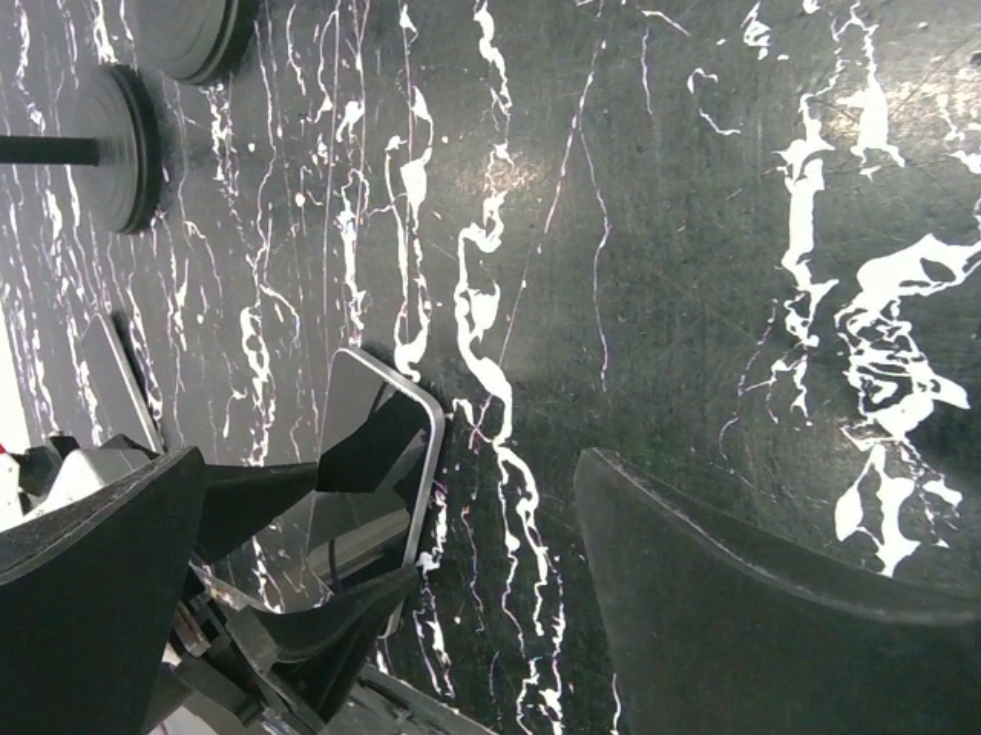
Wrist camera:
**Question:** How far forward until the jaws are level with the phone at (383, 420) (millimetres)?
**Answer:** 106 millimetres

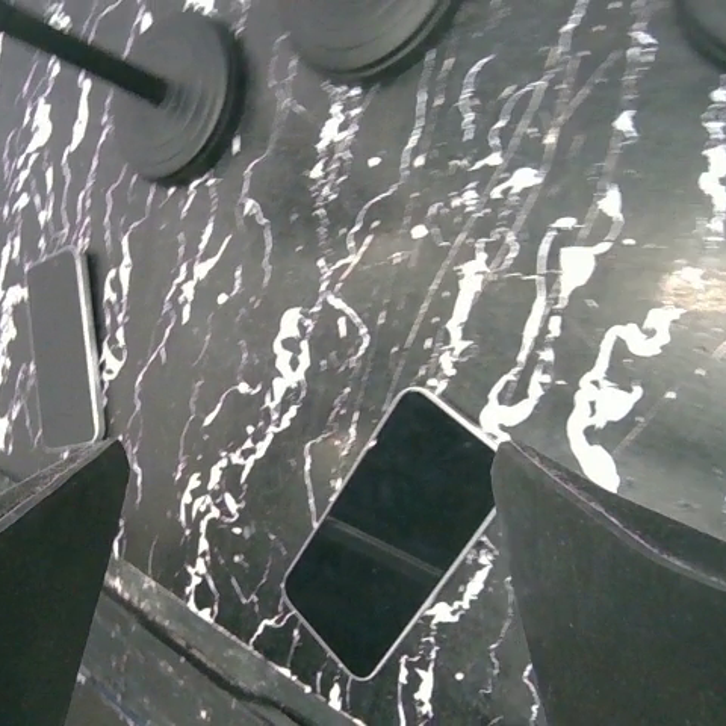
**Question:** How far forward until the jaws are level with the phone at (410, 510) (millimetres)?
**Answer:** 73 millimetres

